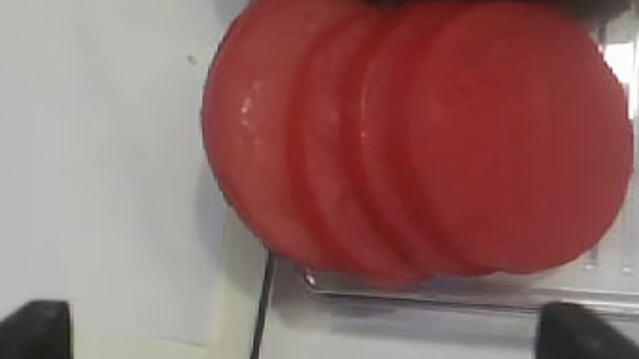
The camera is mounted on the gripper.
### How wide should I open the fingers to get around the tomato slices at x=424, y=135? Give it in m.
Best guess: 0.082 metres.

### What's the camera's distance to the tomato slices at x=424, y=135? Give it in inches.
It's roughly 9.8 inches from the lens.

